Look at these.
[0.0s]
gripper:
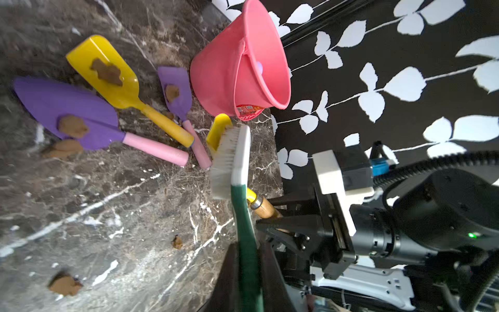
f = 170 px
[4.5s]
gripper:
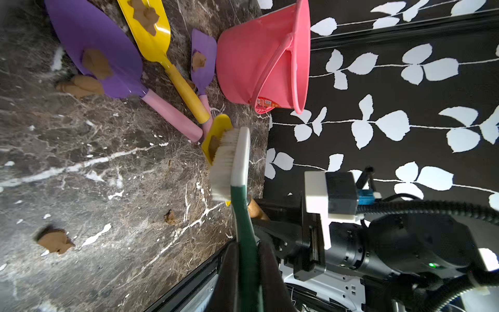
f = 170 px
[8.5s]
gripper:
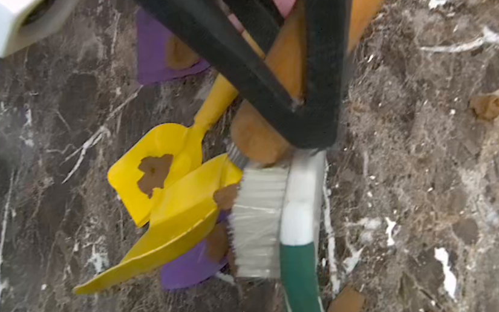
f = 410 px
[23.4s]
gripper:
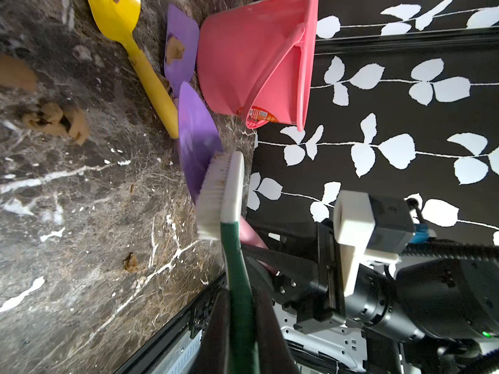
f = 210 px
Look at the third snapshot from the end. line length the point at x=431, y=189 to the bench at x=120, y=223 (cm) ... 89.6
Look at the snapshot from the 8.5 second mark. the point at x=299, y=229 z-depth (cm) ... 11.8
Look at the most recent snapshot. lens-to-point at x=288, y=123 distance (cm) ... 36.0
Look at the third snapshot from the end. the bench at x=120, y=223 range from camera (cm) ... 22.9
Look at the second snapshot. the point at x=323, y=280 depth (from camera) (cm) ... 43.1
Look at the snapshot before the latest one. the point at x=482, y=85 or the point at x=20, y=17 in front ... point at x=20, y=17
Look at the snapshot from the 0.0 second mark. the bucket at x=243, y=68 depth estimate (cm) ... 30.6
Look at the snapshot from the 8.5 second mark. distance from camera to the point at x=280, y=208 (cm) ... 12.9
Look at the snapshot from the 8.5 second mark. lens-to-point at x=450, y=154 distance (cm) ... 25.9
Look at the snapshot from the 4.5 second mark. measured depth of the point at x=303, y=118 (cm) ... 80.2
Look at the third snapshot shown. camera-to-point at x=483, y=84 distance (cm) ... 25.3
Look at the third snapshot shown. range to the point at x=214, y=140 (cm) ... 37.1
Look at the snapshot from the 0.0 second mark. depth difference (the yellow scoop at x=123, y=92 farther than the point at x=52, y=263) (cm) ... 8.1
